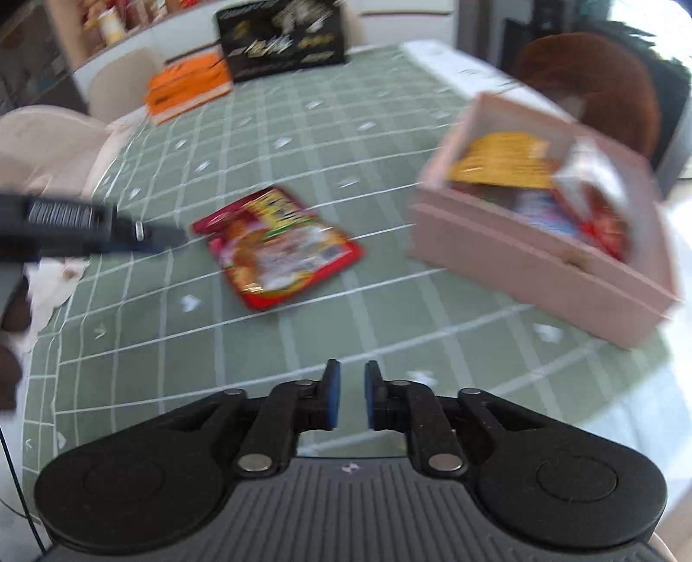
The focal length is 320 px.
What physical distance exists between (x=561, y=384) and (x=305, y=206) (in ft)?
0.832

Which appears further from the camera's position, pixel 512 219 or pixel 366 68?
pixel 366 68

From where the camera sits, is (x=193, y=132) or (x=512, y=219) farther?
(x=193, y=132)

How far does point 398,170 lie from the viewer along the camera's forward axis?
300 millimetres

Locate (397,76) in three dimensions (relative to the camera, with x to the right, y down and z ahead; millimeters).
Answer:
(78, -358, 443)

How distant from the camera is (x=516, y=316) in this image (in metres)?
0.207

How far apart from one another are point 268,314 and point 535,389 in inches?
7.49

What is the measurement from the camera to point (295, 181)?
0.995 ft

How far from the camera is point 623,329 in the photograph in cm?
16.2

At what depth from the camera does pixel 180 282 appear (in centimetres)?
24.8

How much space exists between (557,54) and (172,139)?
1073mm

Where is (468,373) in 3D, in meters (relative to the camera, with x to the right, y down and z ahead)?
(0.075, 0.051, 0.191)

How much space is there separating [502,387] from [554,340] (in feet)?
0.182

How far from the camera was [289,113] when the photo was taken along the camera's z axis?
390mm

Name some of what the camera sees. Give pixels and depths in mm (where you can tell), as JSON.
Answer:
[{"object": "orange tissue pack", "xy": [186, 87], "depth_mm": 422}, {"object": "black printed box", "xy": [281, 39], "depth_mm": 445}, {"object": "brown chair", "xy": [593, 82]}, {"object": "green checked tablecloth", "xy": [389, 302], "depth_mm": 222}, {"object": "pink box", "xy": [540, 259], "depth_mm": 167}, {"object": "red snack packet", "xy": [277, 246], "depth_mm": 236}]

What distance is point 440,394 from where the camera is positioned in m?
0.185

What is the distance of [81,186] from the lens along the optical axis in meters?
0.380

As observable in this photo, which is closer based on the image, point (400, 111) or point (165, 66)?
point (400, 111)
